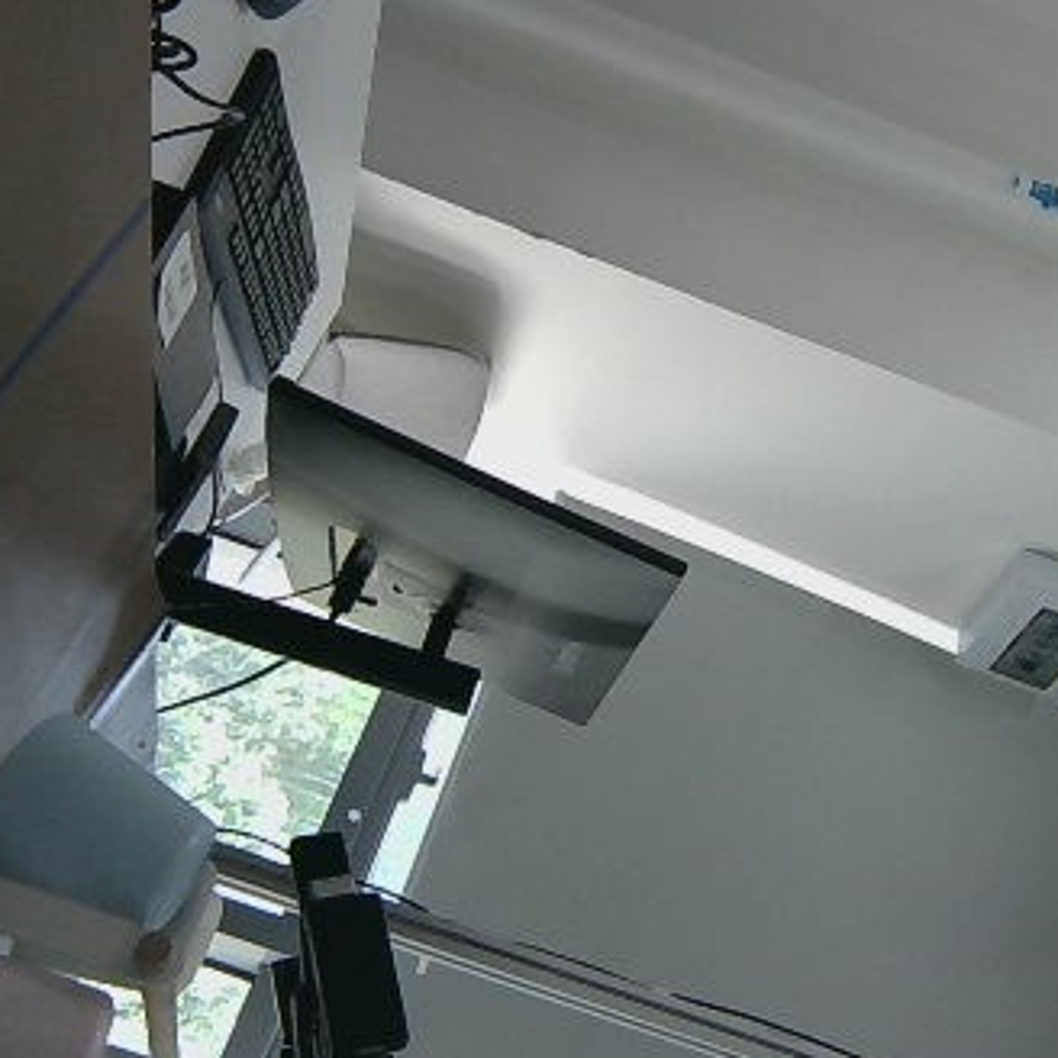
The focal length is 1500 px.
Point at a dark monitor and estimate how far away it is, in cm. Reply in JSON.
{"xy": [472, 572], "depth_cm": 116.2}
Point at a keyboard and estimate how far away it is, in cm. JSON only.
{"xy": [249, 195], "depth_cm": 122.4}
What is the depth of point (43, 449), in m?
0.754
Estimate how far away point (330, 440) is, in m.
1.054
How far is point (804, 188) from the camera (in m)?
2.570
